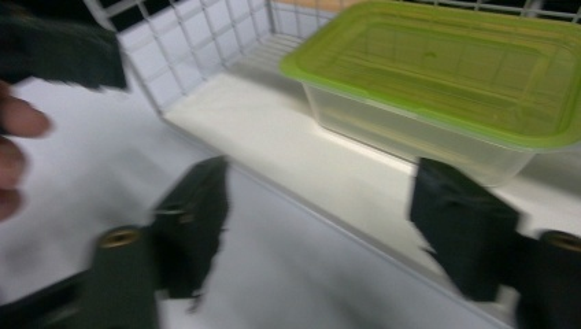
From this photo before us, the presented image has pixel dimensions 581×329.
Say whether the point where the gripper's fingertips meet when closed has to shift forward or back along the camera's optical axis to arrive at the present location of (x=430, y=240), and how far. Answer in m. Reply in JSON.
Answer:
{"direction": "back", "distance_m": 0.023}

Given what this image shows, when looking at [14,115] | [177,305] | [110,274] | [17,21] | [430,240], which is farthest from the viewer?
[177,305]

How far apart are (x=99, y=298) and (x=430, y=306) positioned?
14.5cm

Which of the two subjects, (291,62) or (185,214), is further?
(291,62)

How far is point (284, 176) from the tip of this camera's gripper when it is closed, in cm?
7.9

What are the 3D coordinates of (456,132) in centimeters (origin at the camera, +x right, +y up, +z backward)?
(7.6, 1.5, -13.3)

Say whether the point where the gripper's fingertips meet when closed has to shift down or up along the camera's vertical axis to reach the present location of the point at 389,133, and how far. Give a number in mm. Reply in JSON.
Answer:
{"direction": "up", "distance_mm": 27}

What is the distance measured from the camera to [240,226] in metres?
0.19

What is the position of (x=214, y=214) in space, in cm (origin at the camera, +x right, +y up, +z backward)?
(-2.1, -1.4, -8.4)

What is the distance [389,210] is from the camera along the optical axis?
0.537 feet

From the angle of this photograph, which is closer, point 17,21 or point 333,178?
point 17,21

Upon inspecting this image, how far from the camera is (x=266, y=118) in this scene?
0.23 m

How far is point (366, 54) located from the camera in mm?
253

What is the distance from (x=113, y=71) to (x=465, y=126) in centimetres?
14.7

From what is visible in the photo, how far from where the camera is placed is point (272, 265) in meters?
0.17

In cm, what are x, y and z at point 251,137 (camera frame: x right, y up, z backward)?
(-2.8, 2.0, -21.8)

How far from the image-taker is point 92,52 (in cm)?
11.2

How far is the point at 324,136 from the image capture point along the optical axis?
208 mm

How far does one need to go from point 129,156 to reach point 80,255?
8.4 centimetres

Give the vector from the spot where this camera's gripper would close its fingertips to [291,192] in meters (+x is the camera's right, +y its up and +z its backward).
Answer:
(-0.008, -0.009, -0.072)

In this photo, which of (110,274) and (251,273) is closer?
(110,274)

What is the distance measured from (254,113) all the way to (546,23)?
19.5 centimetres

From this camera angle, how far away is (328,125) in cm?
20.8

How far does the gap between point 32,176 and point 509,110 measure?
36.6 centimetres

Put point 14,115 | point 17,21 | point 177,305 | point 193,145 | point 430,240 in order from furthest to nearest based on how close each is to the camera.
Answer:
point 193,145, point 177,305, point 14,115, point 17,21, point 430,240

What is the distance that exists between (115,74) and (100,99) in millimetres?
233

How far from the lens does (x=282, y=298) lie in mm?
156
